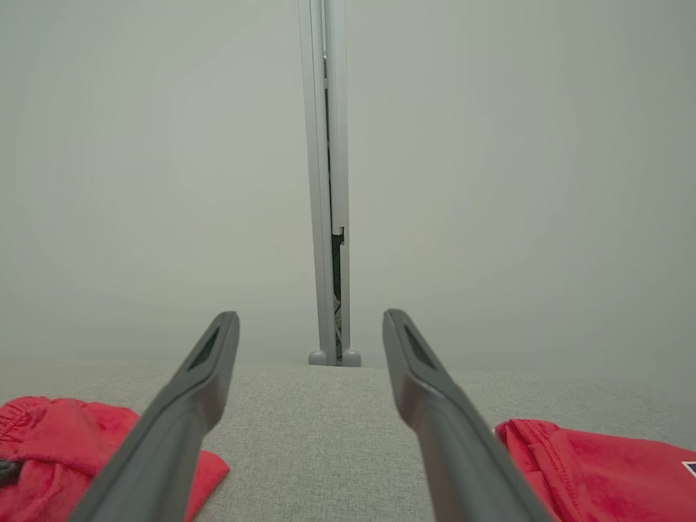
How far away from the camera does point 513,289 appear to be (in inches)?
27.62

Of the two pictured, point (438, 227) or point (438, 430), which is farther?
point (438, 227)

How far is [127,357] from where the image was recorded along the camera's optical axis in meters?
0.76

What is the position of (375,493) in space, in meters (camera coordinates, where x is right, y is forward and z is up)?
(0.021, 0.256, -0.173)

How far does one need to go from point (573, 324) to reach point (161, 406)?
0.80 meters

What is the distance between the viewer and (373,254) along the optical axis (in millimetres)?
701

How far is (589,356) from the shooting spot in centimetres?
72.5

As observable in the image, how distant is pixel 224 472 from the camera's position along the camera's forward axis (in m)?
0.26

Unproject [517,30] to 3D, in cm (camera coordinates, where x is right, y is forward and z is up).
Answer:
(25.8, 59.9, 35.4)

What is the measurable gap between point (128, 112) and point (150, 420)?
74.9 cm

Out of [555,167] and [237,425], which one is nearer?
[237,425]

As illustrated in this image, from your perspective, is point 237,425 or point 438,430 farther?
point 237,425

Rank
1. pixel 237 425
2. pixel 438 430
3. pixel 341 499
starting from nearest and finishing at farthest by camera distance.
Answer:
pixel 438 430
pixel 341 499
pixel 237 425

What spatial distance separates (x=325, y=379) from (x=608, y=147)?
1.941 feet

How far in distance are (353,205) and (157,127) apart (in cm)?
39.1

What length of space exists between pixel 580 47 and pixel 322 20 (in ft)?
1.32

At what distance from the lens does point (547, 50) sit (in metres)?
0.60

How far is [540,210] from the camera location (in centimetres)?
66.4

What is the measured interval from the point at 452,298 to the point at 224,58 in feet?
1.95

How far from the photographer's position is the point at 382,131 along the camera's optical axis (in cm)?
64.6

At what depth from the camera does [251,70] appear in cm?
62.2

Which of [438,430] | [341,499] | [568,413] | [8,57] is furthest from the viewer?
[8,57]

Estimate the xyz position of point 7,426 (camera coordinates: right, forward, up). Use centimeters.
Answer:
(-20.4, 18.2, -9.9)
